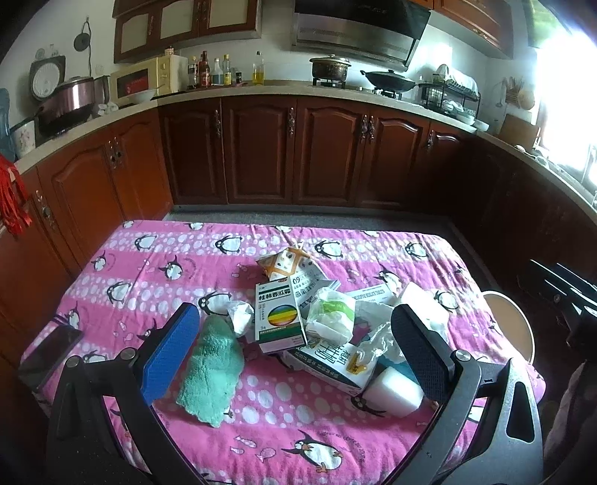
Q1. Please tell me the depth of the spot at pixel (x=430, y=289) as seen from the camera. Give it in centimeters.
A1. 36.0cm.

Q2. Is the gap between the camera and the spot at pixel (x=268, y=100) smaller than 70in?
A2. Yes.

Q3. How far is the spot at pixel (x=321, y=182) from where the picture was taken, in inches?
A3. 52.8in.

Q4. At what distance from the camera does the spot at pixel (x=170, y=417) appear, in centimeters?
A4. 17.9cm.

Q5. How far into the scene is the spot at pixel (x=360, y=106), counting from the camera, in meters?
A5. 1.039m.

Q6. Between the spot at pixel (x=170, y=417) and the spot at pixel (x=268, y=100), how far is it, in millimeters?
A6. 1257mm.

